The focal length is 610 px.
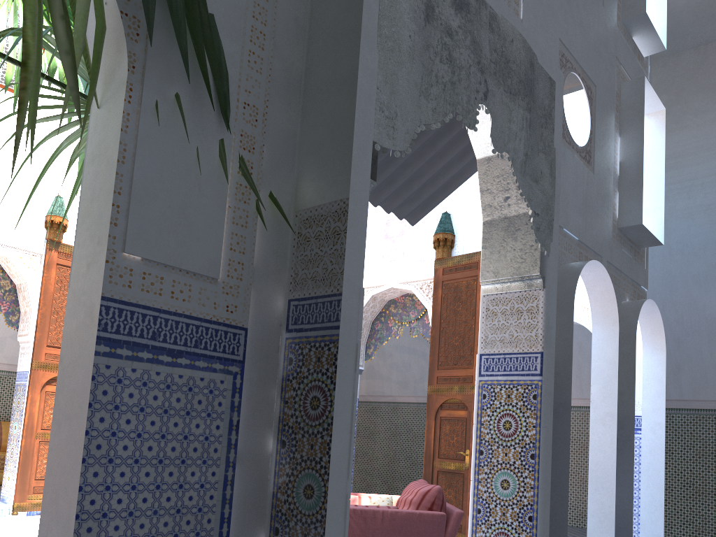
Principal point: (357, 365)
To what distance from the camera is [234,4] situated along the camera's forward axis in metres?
1.60

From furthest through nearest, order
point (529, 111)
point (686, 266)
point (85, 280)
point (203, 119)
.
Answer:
point (686, 266), point (529, 111), point (203, 119), point (85, 280)

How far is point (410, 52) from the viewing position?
66.6 inches

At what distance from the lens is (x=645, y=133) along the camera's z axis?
4.33 m

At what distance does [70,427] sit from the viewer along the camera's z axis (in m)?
1.18

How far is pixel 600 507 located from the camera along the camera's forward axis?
336cm

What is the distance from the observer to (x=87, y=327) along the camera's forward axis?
118 cm

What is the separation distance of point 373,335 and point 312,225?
4.62 meters

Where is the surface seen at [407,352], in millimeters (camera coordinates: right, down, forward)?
(695, -174, 8517)

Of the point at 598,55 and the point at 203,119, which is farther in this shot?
the point at 598,55

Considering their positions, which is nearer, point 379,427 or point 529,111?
point 529,111

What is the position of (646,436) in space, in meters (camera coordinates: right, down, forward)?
(1.95, 0.48, 4.15)

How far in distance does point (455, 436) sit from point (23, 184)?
176 inches

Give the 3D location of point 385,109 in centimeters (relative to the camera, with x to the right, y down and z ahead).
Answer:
(7, -68, 162)

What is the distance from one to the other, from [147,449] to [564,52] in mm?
3108

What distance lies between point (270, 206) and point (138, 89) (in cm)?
45

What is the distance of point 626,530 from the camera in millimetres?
3547

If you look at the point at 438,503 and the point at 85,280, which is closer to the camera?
the point at 85,280

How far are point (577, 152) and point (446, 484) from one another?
2806 millimetres

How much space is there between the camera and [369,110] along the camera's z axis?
1.57 m

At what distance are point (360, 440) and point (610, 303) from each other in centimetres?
580

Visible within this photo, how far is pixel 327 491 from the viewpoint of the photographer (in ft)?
5.05

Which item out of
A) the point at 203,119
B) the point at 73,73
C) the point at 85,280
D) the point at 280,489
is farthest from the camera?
the point at 280,489
